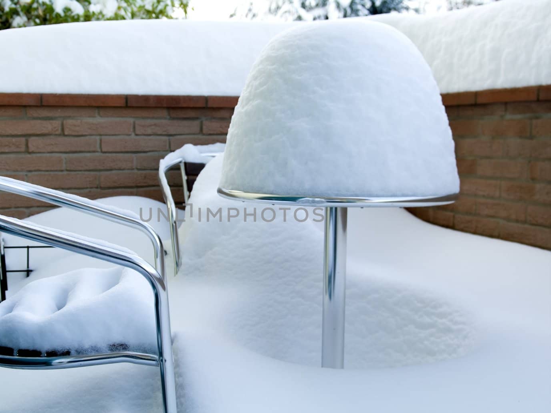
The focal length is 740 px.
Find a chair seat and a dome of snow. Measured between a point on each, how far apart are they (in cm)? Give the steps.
Chair seat: at (73, 317), depth ≈ 154.7 cm
Dome of snow: at (341, 118), depth ≈ 159.6 cm
Difference across the image ≈ 70.6 cm
Depth difference = 159.6 − 154.7 = 4.9 cm
Total distance = √(difference across the image² + depth difference²) = √(70.6² + 4.9²) = 70.8 cm
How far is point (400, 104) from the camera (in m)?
1.613
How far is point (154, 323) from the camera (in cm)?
157.7
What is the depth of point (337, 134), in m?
1.592
